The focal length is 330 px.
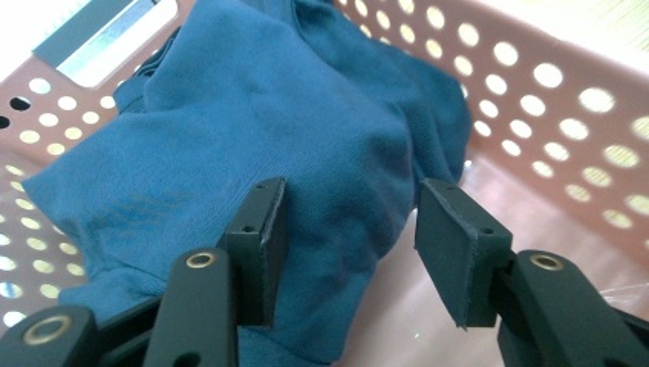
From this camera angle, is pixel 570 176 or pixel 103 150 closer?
pixel 570 176

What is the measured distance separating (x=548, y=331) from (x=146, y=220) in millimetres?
138

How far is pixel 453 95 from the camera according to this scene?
5.58 inches

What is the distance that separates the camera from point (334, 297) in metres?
0.111

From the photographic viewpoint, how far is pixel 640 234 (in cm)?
12.0

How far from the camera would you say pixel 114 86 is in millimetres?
213

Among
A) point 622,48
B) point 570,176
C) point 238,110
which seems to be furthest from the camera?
point 238,110

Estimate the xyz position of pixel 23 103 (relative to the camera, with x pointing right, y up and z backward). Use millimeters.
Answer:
(-174, 47, -191)

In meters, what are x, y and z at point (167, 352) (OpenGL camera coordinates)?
(-0.022, -0.024, -0.047)

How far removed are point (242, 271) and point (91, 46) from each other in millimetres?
198

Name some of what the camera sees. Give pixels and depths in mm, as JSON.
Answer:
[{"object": "cloth", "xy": [291, 130], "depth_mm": 123}, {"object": "pink basket", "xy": [551, 84], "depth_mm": 105}]

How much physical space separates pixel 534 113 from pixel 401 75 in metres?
0.054

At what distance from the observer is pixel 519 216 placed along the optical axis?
0.153 metres

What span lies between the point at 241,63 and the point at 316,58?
0.039 meters

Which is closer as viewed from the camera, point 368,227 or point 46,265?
point 368,227

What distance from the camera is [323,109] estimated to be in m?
0.121

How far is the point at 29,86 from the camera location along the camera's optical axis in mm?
188

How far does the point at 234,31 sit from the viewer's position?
0.523 ft
